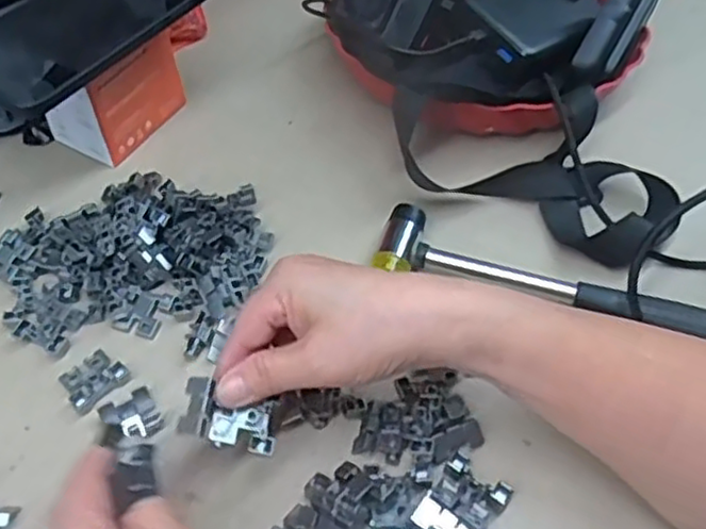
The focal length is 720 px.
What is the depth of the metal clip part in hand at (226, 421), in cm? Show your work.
Edge pixels: (187, 406), (275, 438)
True span ≈ 4.5 cm
Span in pixels = √((275 - 187)² + (438 - 406)²) = 94 px
Distance = focal length × true span / span in pixels = 720 × 4.5 / 94 = 34.5 cm
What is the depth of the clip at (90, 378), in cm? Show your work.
Edge pixels: (70, 403), (123, 363)
True span ≈ 3.7 cm
Span in pixels = √((123 - 70)² + (403 - 363)²) = 66 px
Distance = focal length × true span / span in pixels = 720 × 3.7 / 66 = 40.4 cm
